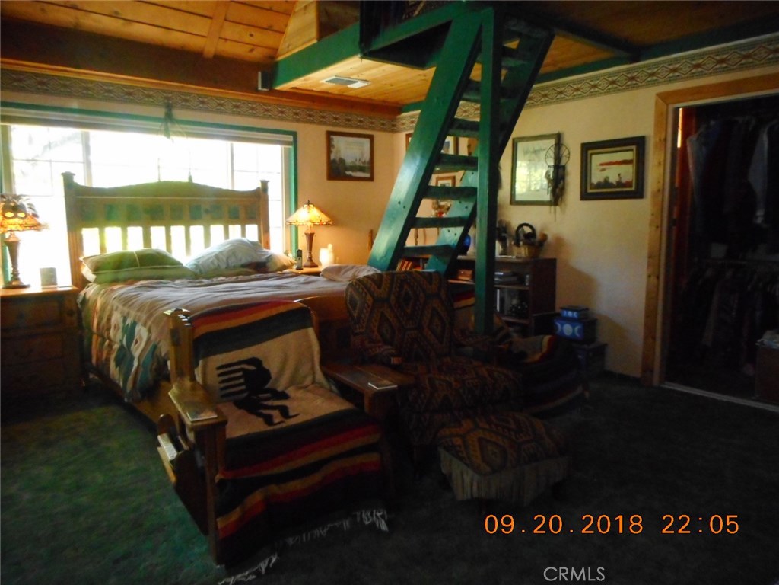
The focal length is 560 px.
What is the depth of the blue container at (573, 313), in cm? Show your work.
Edges: (559, 311), (590, 314)
Real size ≈ 24.9 cm
Apparent size = √((590 − 559)² + (314 − 311)²) = 31 px
Depth = focal length × real size ÷ apparent size = 560 × 24.9 ÷ 31 = 449.8 cm
